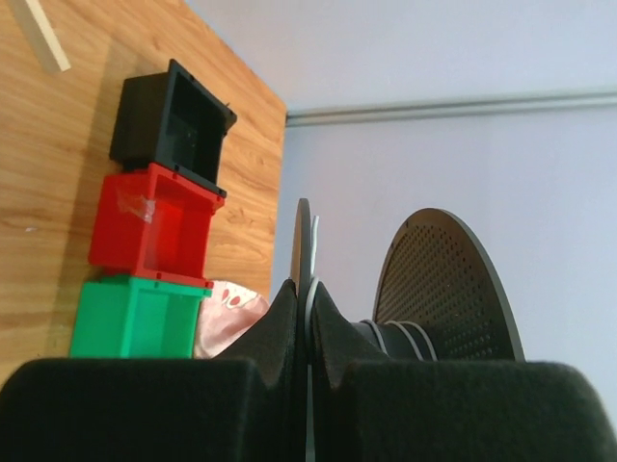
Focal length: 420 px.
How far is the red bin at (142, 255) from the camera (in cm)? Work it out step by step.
Actual size ≈ 11.9 cm
Opposite edges: (149, 278), (165, 169)
Apparent size = sqrt((165 - 149)^2 + (278 - 169)^2) = 110 px
Depth = focal length * actual size / apparent size = 420 * 11.9 / 110 = 45.4 cm
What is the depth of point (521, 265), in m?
0.770
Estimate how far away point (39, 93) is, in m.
0.397
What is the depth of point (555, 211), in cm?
76.4
